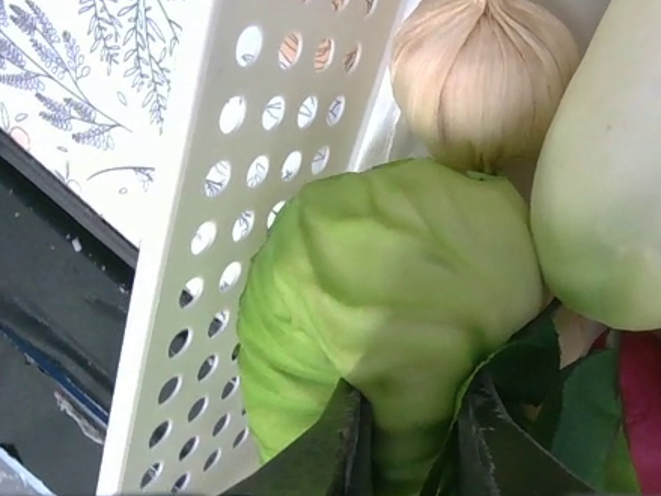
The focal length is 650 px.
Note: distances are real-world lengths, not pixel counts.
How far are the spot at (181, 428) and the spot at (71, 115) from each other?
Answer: 13.5 centimetres
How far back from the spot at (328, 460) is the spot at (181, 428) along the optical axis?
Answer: 9.9 centimetres
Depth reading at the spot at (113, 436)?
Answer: 16.7 centimetres
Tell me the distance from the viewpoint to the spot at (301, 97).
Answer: 16.6 centimetres
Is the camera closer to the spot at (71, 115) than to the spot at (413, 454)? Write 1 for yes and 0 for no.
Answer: 0
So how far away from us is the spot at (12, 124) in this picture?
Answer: 27.4 centimetres
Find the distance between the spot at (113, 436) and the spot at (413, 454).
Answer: 8.4 centimetres
